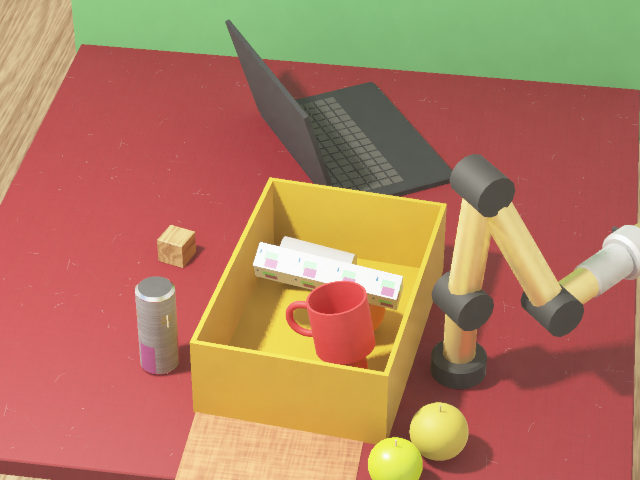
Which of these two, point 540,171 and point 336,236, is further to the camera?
point 540,171

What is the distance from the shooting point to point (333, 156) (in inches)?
110.91

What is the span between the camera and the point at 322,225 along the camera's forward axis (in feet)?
8.544

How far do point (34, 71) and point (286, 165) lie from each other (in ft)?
6.455

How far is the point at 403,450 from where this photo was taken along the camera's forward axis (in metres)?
2.217

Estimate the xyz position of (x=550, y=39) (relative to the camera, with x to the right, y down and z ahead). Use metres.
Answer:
(0.382, -0.332, 2.969)

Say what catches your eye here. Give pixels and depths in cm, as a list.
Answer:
- can (157,325): 236.5 cm
- box (325,273): 239.9 cm

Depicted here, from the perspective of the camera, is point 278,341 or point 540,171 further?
point 540,171

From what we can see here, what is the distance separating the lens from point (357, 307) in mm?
2302

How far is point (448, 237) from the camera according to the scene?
105.13 inches

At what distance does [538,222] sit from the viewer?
270.1 centimetres

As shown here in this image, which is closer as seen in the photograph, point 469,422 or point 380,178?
point 469,422

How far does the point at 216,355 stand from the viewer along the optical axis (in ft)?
7.521

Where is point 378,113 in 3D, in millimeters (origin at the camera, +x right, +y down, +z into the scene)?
(95, -206, 2918)

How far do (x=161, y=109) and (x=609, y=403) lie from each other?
963mm

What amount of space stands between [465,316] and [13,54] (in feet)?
8.683

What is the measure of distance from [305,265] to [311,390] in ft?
0.646

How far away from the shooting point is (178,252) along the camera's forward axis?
2.594m
